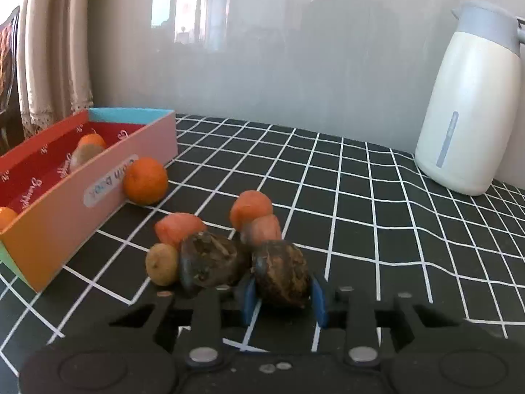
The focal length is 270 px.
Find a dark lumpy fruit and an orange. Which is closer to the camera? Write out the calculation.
Dark lumpy fruit: at (279, 265), depth: about 12.8 cm
Orange: at (146, 183), depth: about 21.1 cm
Depths: 12.8 < 21.1
Closer to the camera: dark lumpy fruit
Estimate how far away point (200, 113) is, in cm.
48.8
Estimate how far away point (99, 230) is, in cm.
19.7
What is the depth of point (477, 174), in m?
0.29
